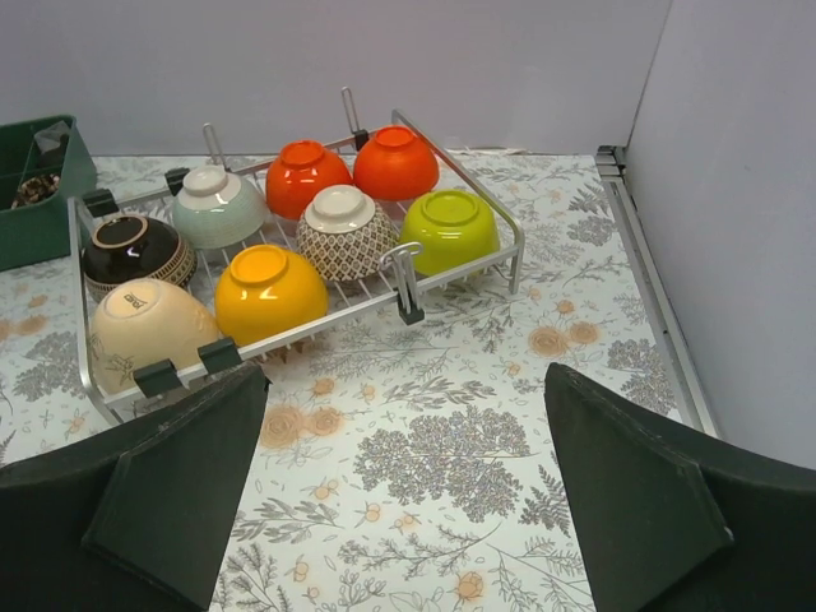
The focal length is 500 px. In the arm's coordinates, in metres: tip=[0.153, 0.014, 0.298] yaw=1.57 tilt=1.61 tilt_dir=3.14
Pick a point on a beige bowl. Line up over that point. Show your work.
Beige bowl: pixel (148, 321)
Where the gripper would land: (424, 603)
Error right in the image ~ -0.222 m
Error up in the image ~ 0.185 m
Image right, in the arm's axes = (cos(yaw), sin(yaw)) = (cos(1.57), sin(1.57)) = (0.001, 1.000)
Image up, in the arm's axes = (-sin(yaw), cos(yaw)) = (-1.000, 0.001)
Move = error right * image right + error up * image up = -0.222 * (0.001, 1.000) + 0.185 * (-1.000, 0.001) = (-0.185, -0.222) m
Goal = tip + move = (0.153, 0.014) + (-0.185, -0.222) = (-0.032, -0.208) m
Length of the move = sqrt((-0.185)**2 + (-0.222)**2) = 0.289 m
Lined up to begin with (within 0.02 m)? 0.289 >= 0.02, so no
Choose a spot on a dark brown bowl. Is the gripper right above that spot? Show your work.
Dark brown bowl: pixel (131, 247)
Where the gripper would land: (424, 603)
Error right in the image ~ -0.276 m
Error up in the image ~ 0.284 m
Image right, in the arm's axes = (cos(yaw), sin(yaw)) = (cos(1.57), sin(1.57)) = (0.001, 1.000)
Image up, in the arm's axes = (-sin(yaw), cos(yaw)) = (-1.000, 0.001)
Move = error right * image right + error up * image up = -0.276 * (0.001, 1.000) + 0.284 * (-1.000, 0.001) = (-0.284, -0.276) m
Goal = tip + move = (0.153, 0.014) + (-0.284, -0.276) = (-0.131, -0.262) m
Length of the move = sqrt((-0.284)**2 + (-0.276)**2) = 0.396 m
Lined up (within 0.02 m)? 0.396 >= 0.02, so no
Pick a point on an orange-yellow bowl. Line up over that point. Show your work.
Orange-yellow bowl: pixel (270, 292)
Where the gripper would land: (424, 603)
Error right in the image ~ -0.130 m
Error up in the image ~ 0.226 m
Image right, in the arm's axes = (cos(yaw), sin(yaw)) = (cos(1.57), sin(1.57)) = (0.001, 1.000)
Image up, in the arm's axes = (-sin(yaw), cos(yaw)) = (-1.000, 0.001)
Move = error right * image right + error up * image up = -0.130 * (0.001, 1.000) + 0.226 * (-1.000, 0.001) = (-0.226, -0.130) m
Goal = tip + move = (0.153, 0.014) + (-0.226, -0.130) = (-0.073, -0.116) m
Length of the move = sqrt((-0.226)**2 + (-0.130)**2) = 0.261 m
Lined up to begin with (within 0.02 m)? 0.261 >= 0.02, so no
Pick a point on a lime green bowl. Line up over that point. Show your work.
Lime green bowl: pixel (451, 222)
Where the gripper would land: (424, 603)
Error right in the image ~ 0.036 m
Error up in the image ~ 0.315 m
Image right, in the arm's axes = (cos(yaw), sin(yaw)) = (cos(1.57), sin(1.57)) = (0.001, 1.000)
Image up, in the arm's axes = (-sin(yaw), cos(yaw)) = (-1.000, 0.001)
Move = error right * image right + error up * image up = 0.036 * (0.001, 1.000) + 0.315 * (-1.000, 0.001) = (-0.315, 0.036) m
Goal = tip + move = (0.153, 0.014) + (-0.315, 0.036) = (-0.162, 0.050) m
Length of the move = sqrt((-0.315)**2 + 0.036**2) = 0.317 m
Lined up to begin with (within 0.02 m)? 0.317 >= 0.02, so no
